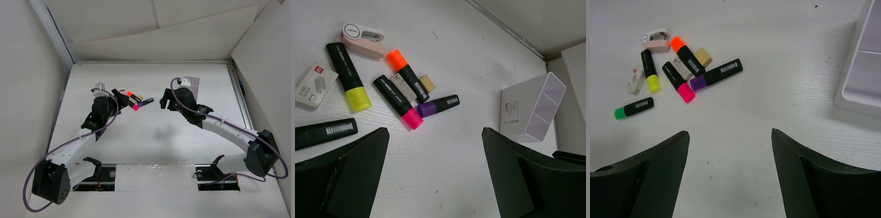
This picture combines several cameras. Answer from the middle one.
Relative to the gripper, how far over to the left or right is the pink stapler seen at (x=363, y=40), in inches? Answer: Around 4.4 in left.
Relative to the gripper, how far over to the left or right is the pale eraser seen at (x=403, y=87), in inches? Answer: Around 2.4 in left.
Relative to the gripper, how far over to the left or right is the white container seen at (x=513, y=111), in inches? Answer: Around 7.6 in right.
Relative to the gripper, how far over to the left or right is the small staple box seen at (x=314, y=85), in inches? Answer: Around 6.2 in left.
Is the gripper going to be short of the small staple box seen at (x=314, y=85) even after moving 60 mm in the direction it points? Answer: yes
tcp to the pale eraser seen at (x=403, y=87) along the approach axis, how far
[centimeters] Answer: 14.6 cm or so.
